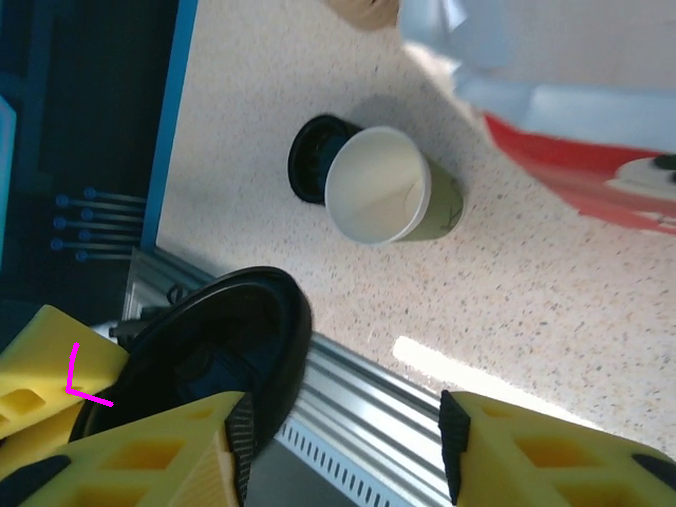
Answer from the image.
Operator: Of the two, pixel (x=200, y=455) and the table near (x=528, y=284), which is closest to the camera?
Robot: pixel (x=200, y=455)
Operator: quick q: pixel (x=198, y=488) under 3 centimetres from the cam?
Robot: no
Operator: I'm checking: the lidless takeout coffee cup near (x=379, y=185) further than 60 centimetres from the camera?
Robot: no
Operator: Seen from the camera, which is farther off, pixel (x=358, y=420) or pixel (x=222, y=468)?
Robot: pixel (x=358, y=420)
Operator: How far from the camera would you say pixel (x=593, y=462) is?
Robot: 6.1 centimetres
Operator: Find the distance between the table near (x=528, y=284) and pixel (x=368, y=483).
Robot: 26.4 centimetres
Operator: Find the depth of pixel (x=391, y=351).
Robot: 41.5 centimetres
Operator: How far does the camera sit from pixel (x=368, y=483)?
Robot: 42.8 centimetres
